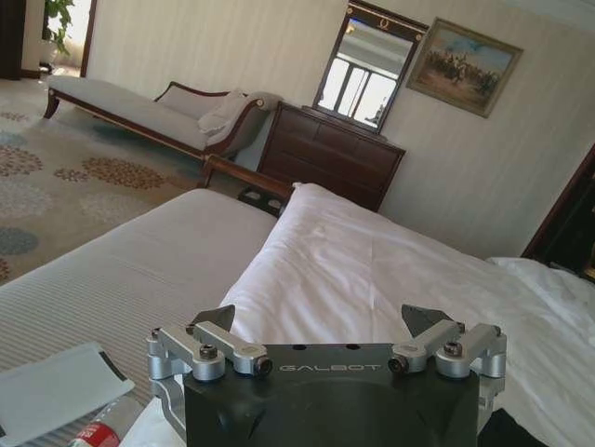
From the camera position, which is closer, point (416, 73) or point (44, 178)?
point (44, 178)

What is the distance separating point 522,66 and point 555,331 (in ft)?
9.46

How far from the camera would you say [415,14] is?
320.7 cm

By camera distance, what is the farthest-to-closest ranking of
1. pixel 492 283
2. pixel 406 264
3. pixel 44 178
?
pixel 44 178
pixel 492 283
pixel 406 264

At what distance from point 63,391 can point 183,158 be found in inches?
126.36

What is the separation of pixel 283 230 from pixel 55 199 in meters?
1.56

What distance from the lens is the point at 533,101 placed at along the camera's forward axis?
326.9cm

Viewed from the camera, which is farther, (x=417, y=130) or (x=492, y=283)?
(x=417, y=130)

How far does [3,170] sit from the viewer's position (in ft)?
6.96

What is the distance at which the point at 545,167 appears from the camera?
11.194 ft

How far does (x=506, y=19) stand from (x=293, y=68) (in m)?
1.89

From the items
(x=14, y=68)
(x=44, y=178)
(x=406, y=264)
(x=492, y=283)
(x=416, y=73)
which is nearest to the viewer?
(x=406, y=264)

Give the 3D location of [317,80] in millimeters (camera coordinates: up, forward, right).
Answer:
(1413, 3489, 170)

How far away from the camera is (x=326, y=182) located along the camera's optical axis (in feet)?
10.74

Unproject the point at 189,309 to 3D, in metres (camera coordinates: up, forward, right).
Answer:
(-0.205, 0.927, -0.280)

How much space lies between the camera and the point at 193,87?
12.048 ft

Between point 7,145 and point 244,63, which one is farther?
point 244,63

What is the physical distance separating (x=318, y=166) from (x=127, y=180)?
154.8 cm

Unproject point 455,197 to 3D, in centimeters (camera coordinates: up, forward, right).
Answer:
(30.5, 361.6, 153.7)

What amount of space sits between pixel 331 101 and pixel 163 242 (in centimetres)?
272.5

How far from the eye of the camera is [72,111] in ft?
12.13

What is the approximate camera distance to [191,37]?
354.1cm

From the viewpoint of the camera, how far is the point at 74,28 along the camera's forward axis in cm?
467.2
